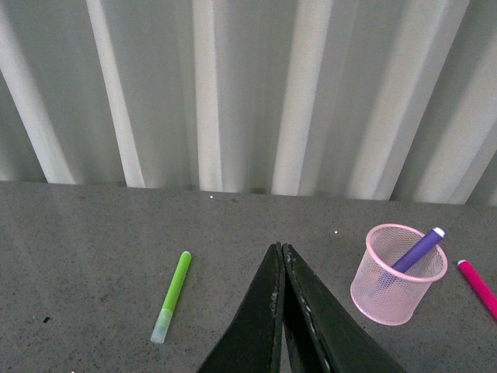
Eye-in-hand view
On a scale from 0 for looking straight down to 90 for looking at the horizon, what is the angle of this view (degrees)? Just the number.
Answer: 57
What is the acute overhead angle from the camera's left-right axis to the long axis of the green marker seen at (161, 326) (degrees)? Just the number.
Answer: 84
